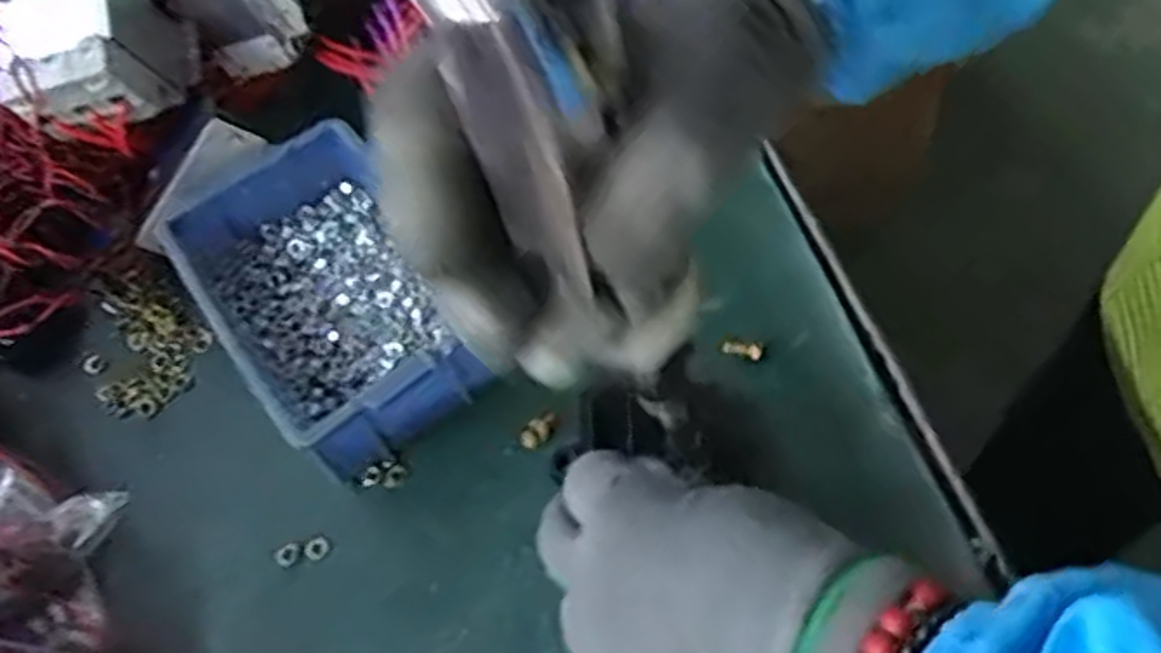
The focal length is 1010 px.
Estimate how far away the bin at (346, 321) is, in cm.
44.9
